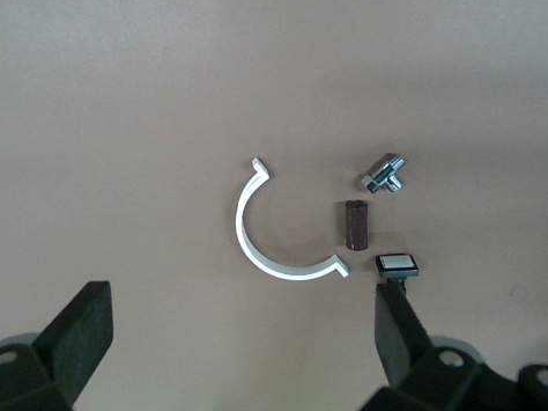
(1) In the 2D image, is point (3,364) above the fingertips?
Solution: No
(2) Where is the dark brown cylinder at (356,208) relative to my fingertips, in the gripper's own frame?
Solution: 4.7 in to the right, 2.5 in down, 16.2 in forward
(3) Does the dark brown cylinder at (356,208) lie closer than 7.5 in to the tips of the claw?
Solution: No
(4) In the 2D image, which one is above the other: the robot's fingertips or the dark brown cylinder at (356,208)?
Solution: The dark brown cylinder at (356,208)
